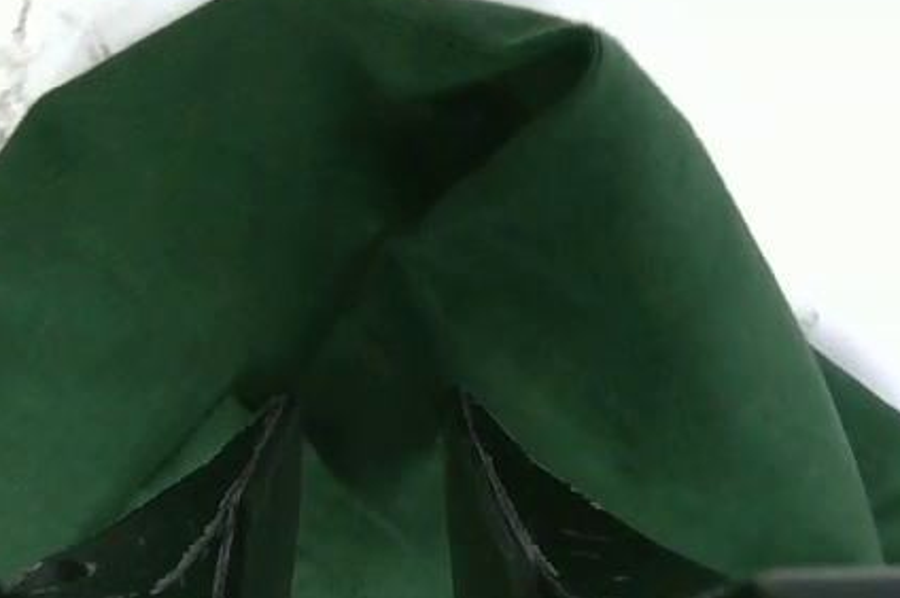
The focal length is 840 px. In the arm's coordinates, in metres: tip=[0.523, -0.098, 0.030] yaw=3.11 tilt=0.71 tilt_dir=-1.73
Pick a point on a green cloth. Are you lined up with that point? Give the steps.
Green cloth: pixel (364, 200)
Going straight down, the gripper lands at: (367, 406)
Gap right in the image ≈ 0.000 m
Gap up in the image ≈ 0.038 m
Image right, in the arm's axes = (cos(yaw), sin(yaw)) = (cos(3.11), sin(3.11)) = (-1.000, 0.032)
Image up, in the arm's axes = (-sin(yaw), cos(yaw)) = (-0.032, -1.000)
Move = gap right · image right + gap up · image up = 0.000 · (-1.000, 0.032) + 0.038 · (-0.032, -1.000) = (-0.001, -0.038) m
Goal = tip + move = (0.523, -0.098) + (-0.001, -0.038) = (0.522, -0.136) m
Distance to move = √((-0.001)² + (-0.038)²) = 0.038 m
Lined up (within 0.02 m)? 0.038 ≥ 0.02, so no
